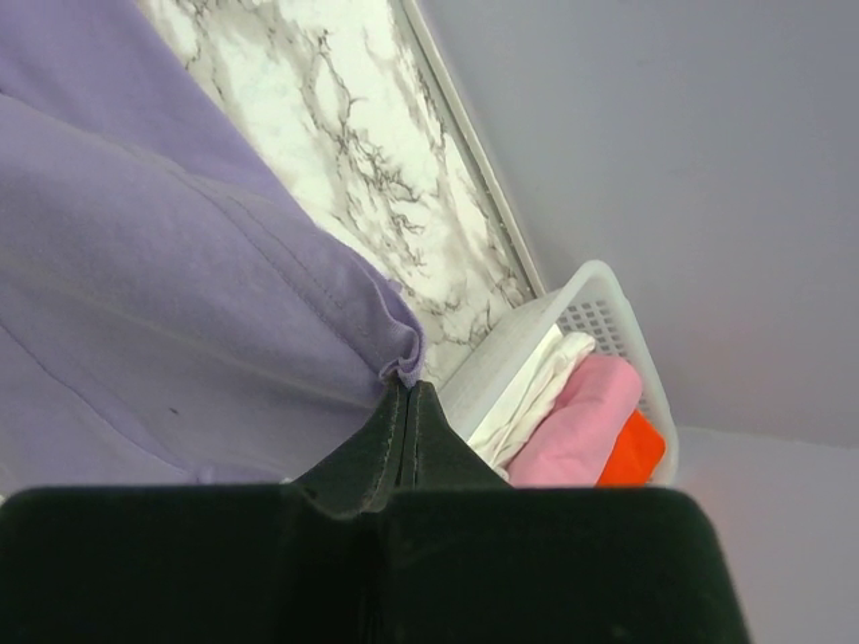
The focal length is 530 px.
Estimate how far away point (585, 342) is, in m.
0.469
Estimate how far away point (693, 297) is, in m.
0.484
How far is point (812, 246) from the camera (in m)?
0.395
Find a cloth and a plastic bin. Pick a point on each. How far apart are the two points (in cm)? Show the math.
Cloth: at (565, 455), depth ≈ 42.8 cm
Plastic bin: at (592, 305), depth ≈ 49.0 cm
Difference across the image ≈ 13.1 cm
Depth difference = 49.0 - 42.8 = 6.2 cm
Total distance = sqrt(difference across the image^2 + depth difference^2) = sqrt(13.1^2 + 6.2^2) = 14.5 cm
